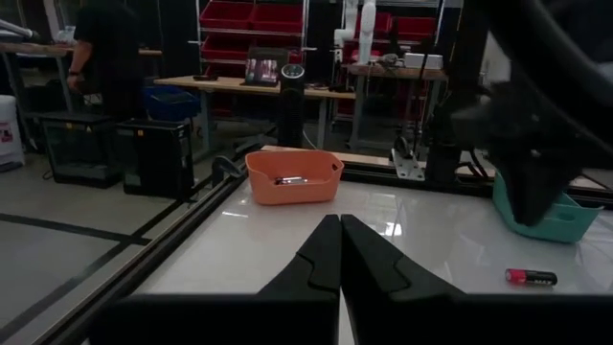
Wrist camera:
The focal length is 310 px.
Suppose the image is mirrored across its vertical midline. Is the small black-and-copper cylindrical battery seen at [518, 276] then right or left of centre? left
If the small black-and-copper cylindrical battery seen at [518, 276] were slid sideways to the farther side edge of the photo, which edge would it reach, right or left? left
